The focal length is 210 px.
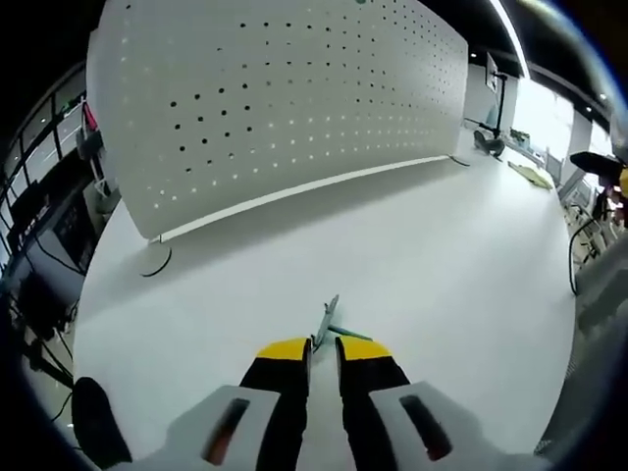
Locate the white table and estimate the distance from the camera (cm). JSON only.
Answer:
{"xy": [442, 255], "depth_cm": 19.2}

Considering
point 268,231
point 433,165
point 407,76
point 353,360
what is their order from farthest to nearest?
point 433,165
point 407,76
point 268,231
point 353,360

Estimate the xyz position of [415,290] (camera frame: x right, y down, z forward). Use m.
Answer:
(0.083, 0.043, 0.162)

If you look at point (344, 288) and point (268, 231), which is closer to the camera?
point (344, 288)

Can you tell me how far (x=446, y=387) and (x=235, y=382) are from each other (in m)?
0.14

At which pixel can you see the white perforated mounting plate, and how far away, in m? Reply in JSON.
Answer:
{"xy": [275, 108], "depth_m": 0.196}

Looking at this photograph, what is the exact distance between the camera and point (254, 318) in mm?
146

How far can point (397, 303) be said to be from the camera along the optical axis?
154mm

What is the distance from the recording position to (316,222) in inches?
9.20

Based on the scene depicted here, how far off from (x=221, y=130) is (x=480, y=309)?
0.31 metres

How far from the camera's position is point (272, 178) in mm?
251

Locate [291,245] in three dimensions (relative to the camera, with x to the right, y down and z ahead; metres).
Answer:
(-0.027, 0.005, 0.206)

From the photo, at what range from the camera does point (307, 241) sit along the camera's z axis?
0.21 meters

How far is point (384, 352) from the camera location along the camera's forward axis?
73mm

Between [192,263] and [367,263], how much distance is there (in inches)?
6.90

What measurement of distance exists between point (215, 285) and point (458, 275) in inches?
9.14

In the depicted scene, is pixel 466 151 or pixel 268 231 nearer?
pixel 268 231

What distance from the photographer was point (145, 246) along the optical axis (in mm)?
200

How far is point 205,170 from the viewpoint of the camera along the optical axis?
19.7cm
